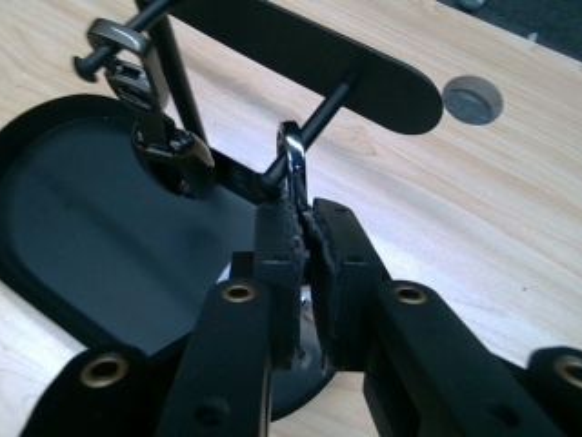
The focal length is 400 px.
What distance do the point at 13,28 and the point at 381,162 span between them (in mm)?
356

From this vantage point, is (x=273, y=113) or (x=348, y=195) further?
(x=273, y=113)

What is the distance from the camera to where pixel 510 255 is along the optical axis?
293 millimetres

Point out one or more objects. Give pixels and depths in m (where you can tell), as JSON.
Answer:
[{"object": "thin peg", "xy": [333, 101]}, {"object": "black oval tray", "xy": [55, 226], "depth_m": 0.287}, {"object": "silver metal clip", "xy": [297, 162]}, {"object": "black hanger bar", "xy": [311, 51]}]

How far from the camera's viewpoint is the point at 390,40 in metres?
0.357

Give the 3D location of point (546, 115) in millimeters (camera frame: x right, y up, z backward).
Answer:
(209, 84, -335)

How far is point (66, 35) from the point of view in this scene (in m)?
0.348

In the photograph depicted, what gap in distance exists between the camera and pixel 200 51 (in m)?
0.345

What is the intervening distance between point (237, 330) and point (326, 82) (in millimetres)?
136

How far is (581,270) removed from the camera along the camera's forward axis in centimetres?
29.1

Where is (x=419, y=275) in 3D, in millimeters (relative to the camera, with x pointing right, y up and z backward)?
(91, -41, -285)

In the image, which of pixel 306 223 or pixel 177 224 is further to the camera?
pixel 177 224

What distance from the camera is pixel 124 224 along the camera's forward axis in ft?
0.948

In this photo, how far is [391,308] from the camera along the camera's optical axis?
0.070 metres

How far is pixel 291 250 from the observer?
0.087 m

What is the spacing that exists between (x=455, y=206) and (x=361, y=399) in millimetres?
156

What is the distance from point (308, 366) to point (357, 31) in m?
0.287

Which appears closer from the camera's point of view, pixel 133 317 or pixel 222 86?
pixel 133 317
